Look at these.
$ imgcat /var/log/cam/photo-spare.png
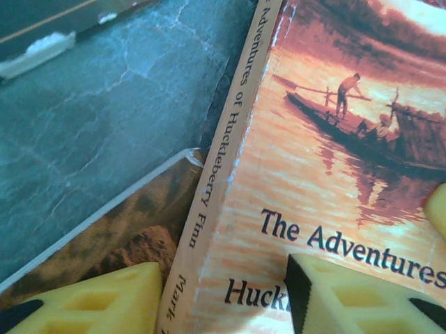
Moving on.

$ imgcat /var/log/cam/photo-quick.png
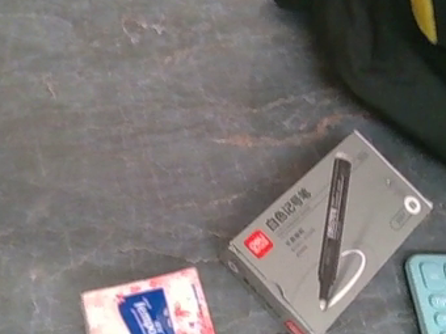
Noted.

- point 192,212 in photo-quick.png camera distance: 38 centimetres
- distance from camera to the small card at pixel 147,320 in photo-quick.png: 31 centimetres
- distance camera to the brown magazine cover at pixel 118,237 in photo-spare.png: 9 centimetres
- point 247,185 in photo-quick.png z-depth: 40 centimetres
